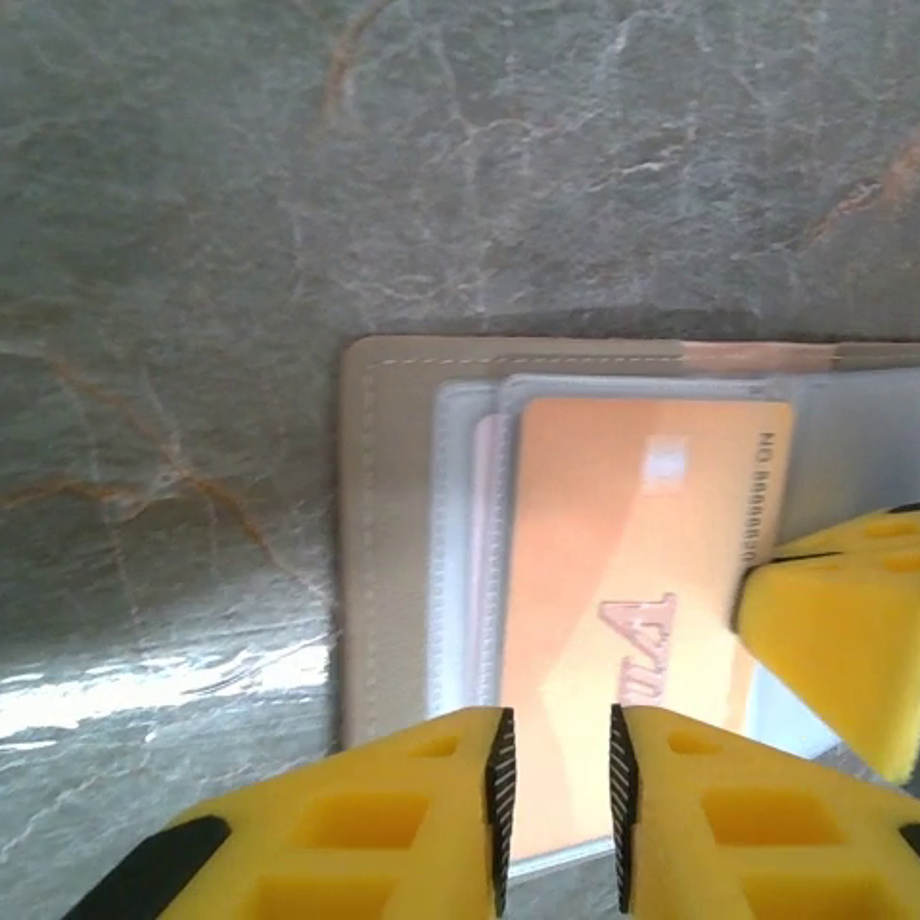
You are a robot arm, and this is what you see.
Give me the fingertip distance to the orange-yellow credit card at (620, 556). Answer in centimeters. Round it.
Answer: 4 cm
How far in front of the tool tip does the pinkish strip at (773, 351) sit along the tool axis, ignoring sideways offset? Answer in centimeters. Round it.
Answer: 8 cm
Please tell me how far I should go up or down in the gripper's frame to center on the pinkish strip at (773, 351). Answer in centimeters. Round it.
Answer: Up 3 cm
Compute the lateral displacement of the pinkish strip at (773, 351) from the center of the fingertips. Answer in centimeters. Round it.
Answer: Right 4 cm
